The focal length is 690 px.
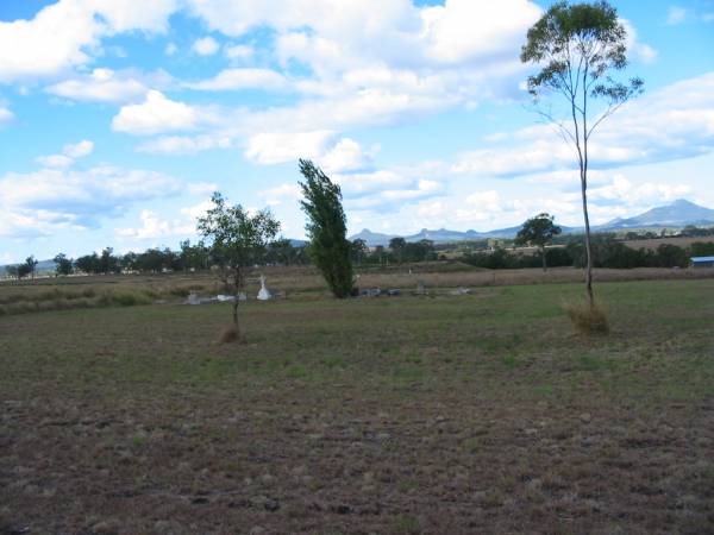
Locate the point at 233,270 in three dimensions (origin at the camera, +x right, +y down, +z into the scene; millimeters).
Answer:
(-4442, 107, 24875)

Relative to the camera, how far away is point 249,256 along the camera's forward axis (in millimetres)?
24734

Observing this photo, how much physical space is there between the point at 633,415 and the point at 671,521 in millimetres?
4601

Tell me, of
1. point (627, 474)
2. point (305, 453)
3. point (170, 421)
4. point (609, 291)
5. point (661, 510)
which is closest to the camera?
point (661, 510)

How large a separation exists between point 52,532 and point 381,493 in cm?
300

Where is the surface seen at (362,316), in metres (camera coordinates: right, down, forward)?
(0.25, 2.35, 32.78)

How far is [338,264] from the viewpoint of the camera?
51.6 m

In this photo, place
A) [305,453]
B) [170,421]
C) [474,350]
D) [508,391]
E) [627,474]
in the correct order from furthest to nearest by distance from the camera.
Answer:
[474,350]
[508,391]
[170,421]
[305,453]
[627,474]

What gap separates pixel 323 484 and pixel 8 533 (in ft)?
9.60

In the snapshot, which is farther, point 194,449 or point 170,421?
point 170,421

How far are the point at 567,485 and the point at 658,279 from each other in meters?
53.9

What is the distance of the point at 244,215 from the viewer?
2469cm

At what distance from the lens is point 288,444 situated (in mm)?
9094

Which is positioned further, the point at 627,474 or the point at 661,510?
the point at 627,474

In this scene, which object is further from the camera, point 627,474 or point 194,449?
point 194,449

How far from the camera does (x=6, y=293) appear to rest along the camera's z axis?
56.4 meters

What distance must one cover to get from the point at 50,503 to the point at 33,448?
2.65 m

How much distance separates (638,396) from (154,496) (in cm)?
838

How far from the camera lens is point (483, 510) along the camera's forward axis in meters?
6.22

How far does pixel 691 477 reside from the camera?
6930 mm

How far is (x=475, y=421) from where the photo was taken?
1016 cm

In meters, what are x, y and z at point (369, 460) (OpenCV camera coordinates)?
(0.15, 2.28, 8.12)

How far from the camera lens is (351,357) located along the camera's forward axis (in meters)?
19.0
